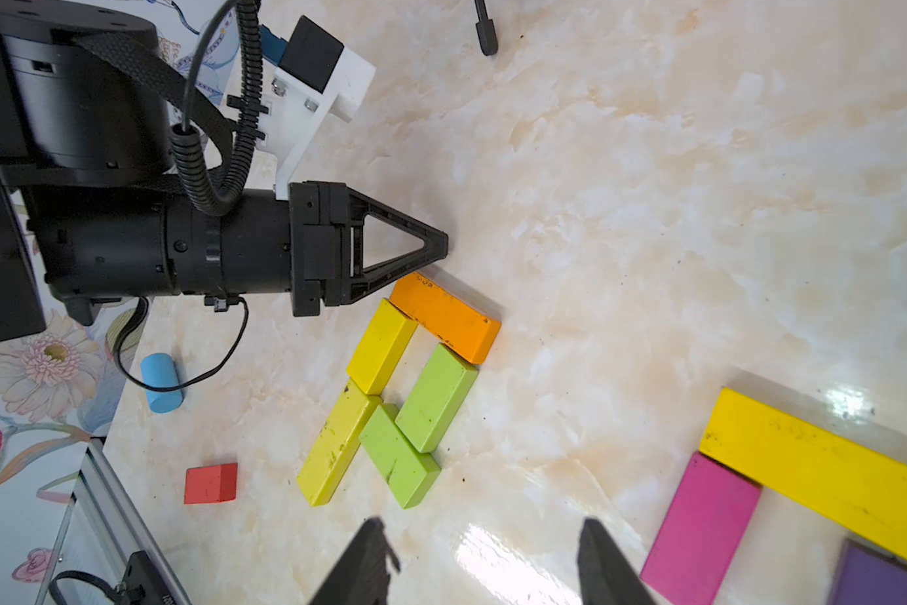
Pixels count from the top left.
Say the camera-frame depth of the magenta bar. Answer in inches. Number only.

7.6

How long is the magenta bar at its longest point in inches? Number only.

2.4

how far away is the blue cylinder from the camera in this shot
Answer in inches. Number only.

18.7

